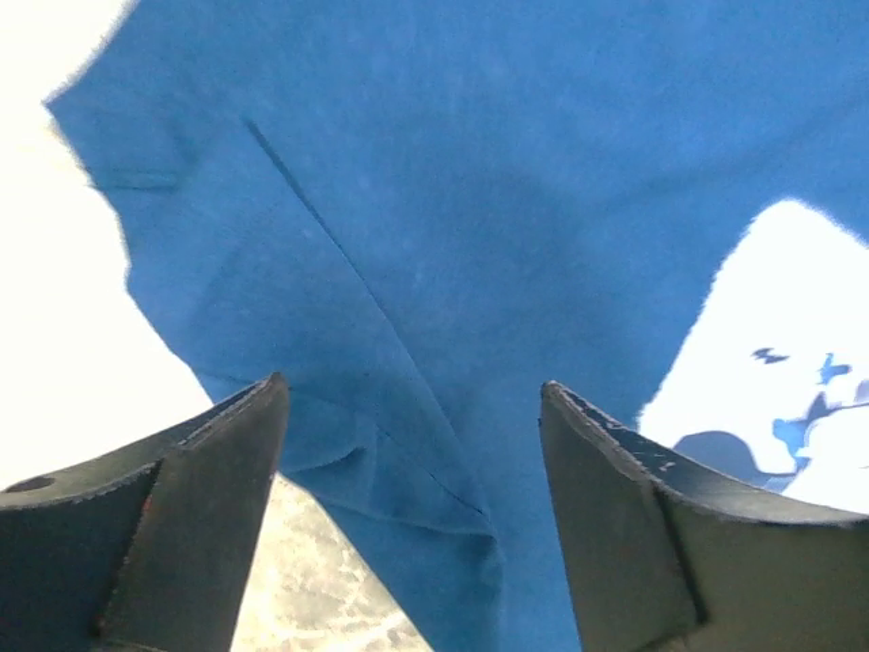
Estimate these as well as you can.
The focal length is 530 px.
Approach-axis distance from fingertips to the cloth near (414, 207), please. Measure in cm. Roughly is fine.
Roughly 9 centimetres
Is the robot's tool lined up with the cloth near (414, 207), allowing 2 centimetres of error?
Yes
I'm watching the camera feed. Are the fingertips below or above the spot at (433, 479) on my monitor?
Above
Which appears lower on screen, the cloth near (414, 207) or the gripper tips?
The gripper tips
